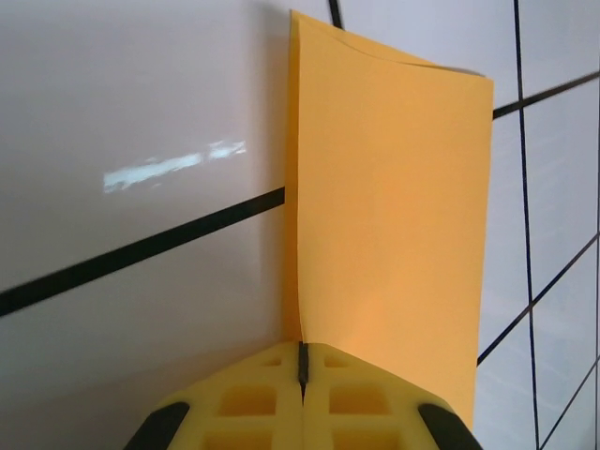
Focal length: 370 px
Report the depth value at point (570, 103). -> 19.0 cm, roughly.
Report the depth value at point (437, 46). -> 12.0 cm, roughly.
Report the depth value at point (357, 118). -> 9.9 cm, roughly.
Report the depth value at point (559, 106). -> 18.2 cm, roughly.
